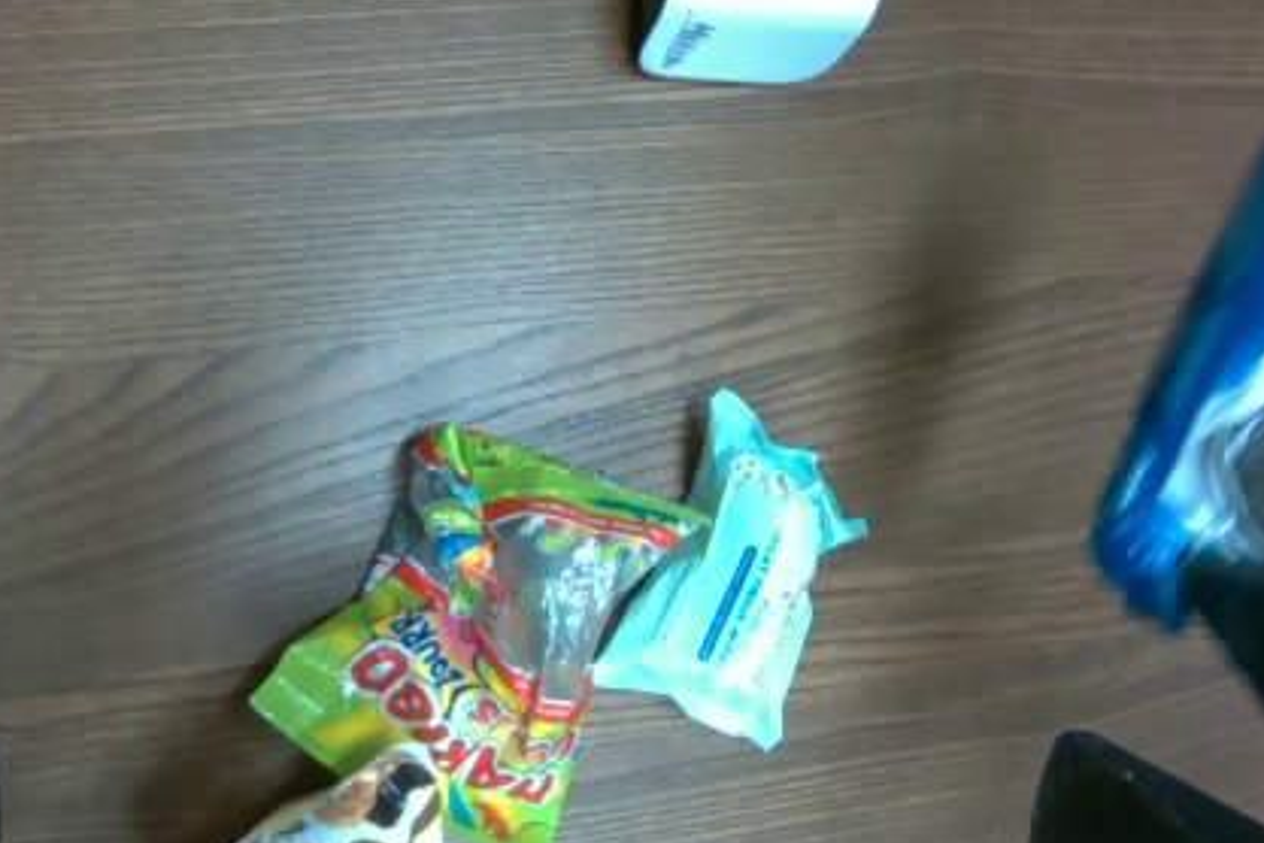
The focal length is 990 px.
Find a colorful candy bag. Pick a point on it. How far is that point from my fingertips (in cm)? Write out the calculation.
Where the fingertips would meet: at (493, 785), depth ~ 9.5 cm
Colorful candy bag: at (447, 662), depth ~ 36.8 cm
Forward = object depth - fingertip depth = 36.8 - 9.5 = 27.3 cm
Right of the fingertips ~ -2.0 cm
Down from the fingertips ~ 5.0 cm
Distance = sqrt(forward**2 + right**2 + down**2) = sqrt(27.3**2 + (-2.0)**2 + 5.0**2) = 27.8 cm
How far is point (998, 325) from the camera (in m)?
0.465
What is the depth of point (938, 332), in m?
0.459
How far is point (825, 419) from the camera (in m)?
0.445
